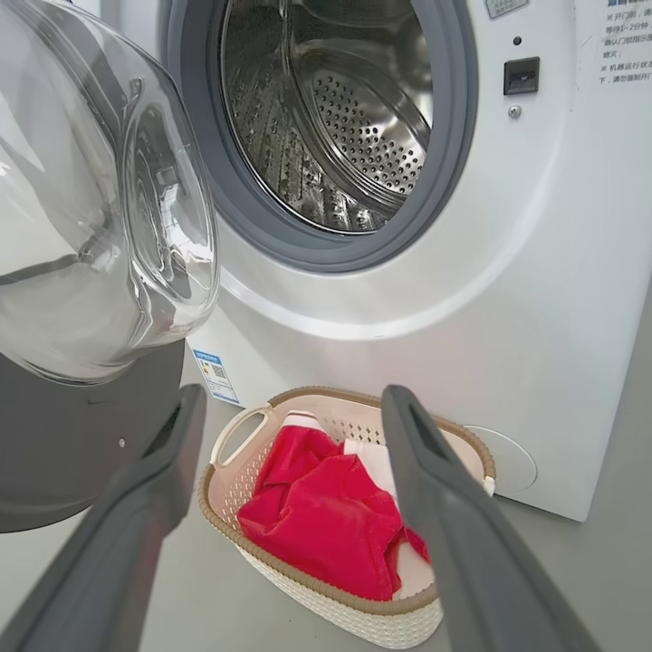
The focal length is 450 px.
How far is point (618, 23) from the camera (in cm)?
24.1
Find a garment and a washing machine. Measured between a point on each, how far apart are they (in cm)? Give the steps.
Garment: at (318, 514), depth ≈ 44.2 cm
Washing machine: at (438, 137), depth ≈ 34.9 cm
Difference across the image ≈ 34.9 cm
Depth difference = 44.2 − 34.9 = 9.3 cm
Distance = √(difference across the image² + depth difference²) = √(34.9² + 9.3²) = 36.1 cm
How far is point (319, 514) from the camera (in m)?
0.442
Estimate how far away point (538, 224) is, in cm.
32.7
